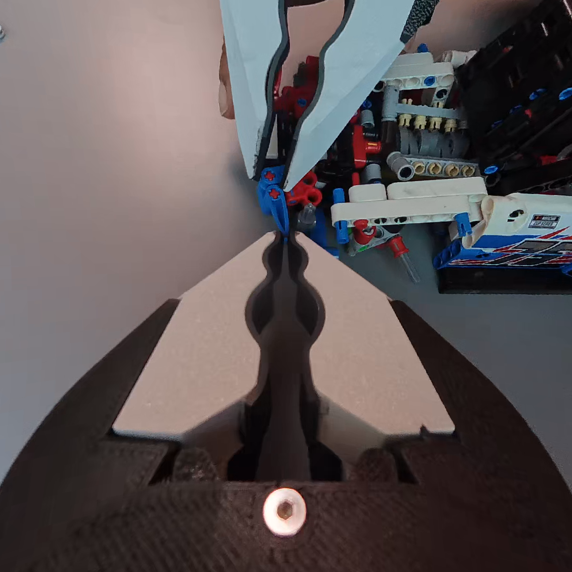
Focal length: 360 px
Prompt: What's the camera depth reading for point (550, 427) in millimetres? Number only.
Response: 161

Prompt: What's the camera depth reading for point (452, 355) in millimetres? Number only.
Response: 81

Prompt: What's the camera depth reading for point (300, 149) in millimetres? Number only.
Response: 131

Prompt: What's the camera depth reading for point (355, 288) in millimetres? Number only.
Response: 102

